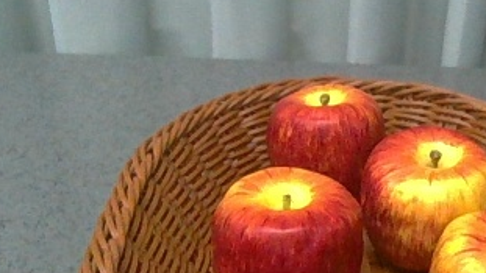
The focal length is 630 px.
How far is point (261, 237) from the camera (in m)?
0.257
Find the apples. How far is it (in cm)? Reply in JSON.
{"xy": [288, 245], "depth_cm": 25.5}
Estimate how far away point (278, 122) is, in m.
0.355
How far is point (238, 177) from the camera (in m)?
0.394
